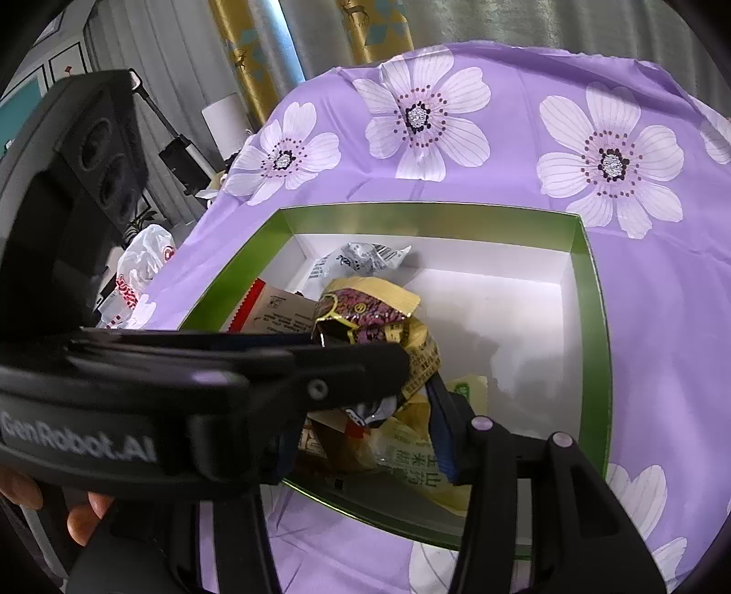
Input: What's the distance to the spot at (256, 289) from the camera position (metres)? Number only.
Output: 0.171
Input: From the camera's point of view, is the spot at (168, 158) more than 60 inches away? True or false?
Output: False.
